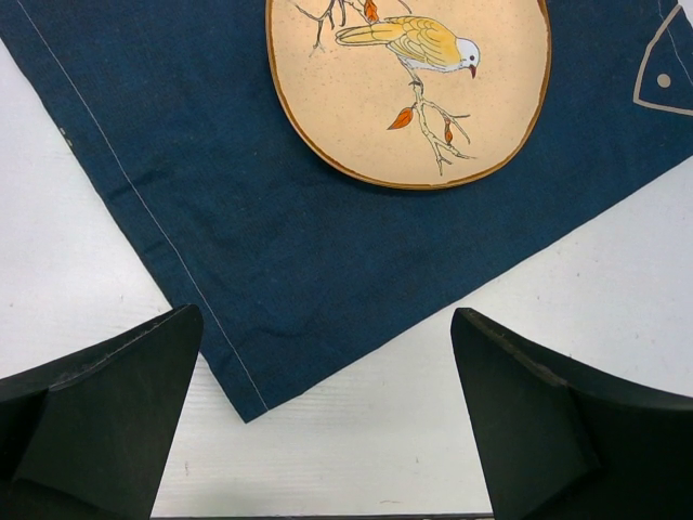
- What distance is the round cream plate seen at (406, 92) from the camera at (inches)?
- Around 12 inches.
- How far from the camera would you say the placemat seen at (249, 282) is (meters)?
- Around 0.28 meters.
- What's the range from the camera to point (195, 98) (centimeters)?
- Around 27 centimeters.
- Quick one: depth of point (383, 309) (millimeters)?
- Around 303 millimeters.
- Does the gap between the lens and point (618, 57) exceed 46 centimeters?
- No.
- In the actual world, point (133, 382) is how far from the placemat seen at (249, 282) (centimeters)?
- Around 18 centimeters.
